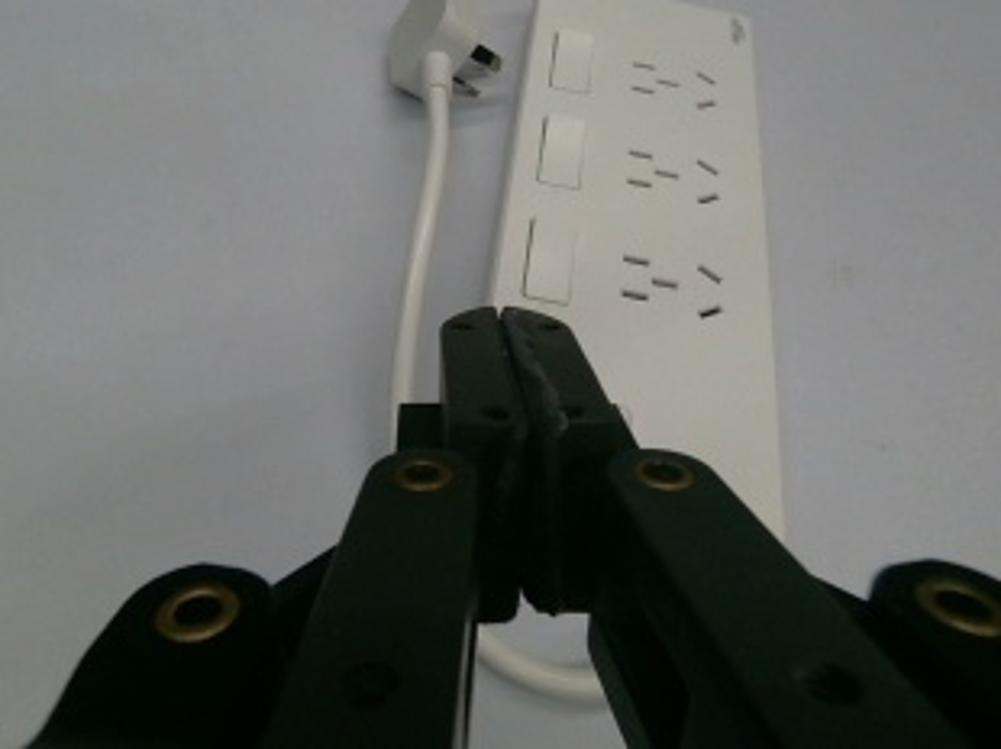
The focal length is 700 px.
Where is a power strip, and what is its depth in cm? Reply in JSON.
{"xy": [631, 256], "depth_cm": 21.4}
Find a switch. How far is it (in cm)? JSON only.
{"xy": [563, 127], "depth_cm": 23.5}
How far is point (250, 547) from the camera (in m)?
0.188
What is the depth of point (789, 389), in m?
0.227
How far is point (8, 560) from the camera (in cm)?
18.0
